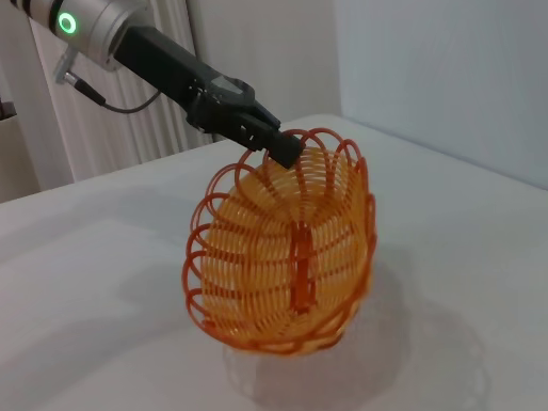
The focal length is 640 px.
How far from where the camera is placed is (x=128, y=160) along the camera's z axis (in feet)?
6.797

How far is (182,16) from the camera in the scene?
6.307 ft

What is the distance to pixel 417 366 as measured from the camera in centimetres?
39.7

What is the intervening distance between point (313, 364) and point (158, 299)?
158mm

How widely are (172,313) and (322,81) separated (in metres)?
0.948

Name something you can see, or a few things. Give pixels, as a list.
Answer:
- basket (283,244)

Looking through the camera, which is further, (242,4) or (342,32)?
(242,4)

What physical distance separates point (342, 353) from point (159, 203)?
0.341 metres

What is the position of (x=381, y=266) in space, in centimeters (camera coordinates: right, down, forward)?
(8.4, 4.8, 50.9)

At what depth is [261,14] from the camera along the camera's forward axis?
1.523 meters

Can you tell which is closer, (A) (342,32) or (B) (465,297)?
(B) (465,297)

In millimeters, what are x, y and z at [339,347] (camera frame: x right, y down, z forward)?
(43, 93, 424)

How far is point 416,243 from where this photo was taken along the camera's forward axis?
535 mm

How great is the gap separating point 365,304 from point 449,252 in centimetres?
9.6

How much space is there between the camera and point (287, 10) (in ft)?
4.603

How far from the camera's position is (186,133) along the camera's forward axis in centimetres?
214.6

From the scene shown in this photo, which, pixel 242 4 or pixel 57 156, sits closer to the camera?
pixel 242 4

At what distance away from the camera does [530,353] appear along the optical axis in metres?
0.394
